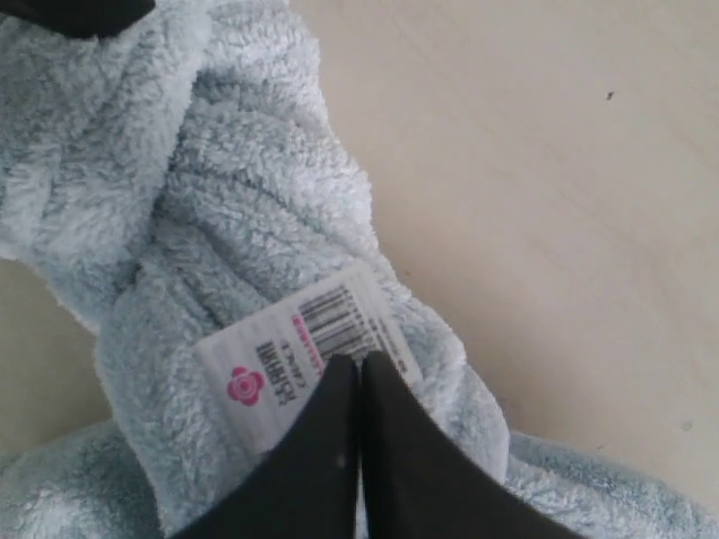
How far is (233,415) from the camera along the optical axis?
0.415 feet

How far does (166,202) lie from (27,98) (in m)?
0.04

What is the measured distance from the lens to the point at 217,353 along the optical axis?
0.13m

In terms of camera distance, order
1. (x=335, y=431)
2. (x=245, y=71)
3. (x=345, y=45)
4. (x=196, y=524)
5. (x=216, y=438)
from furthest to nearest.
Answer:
(x=345, y=45) > (x=245, y=71) > (x=216, y=438) > (x=335, y=431) > (x=196, y=524)

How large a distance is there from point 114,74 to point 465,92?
0.12 m

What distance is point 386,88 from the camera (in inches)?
7.78

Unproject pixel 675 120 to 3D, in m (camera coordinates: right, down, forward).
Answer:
(0.111, -0.053, 0.196)

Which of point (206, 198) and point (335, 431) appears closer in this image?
point (335, 431)

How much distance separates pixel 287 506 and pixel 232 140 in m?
0.10

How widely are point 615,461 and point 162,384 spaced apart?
0.17m

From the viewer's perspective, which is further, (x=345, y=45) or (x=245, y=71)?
(x=345, y=45)

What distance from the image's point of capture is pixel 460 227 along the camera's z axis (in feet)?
0.67

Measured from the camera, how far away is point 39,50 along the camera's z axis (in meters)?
0.13

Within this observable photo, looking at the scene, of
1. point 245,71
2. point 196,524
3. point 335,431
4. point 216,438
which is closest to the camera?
point 196,524

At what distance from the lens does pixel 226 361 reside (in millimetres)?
129

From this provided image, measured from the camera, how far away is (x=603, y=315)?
0.21m

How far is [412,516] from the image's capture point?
64mm

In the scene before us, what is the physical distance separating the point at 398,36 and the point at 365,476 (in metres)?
0.16

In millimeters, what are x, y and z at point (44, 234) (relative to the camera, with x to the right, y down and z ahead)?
(-77, -9, 138)

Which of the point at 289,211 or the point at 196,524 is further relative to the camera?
the point at 289,211

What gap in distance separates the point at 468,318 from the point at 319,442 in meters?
0.13

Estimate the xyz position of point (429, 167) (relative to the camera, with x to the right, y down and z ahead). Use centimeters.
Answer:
(2.5, -3.7, 20.1)

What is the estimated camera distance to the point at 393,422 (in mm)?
89
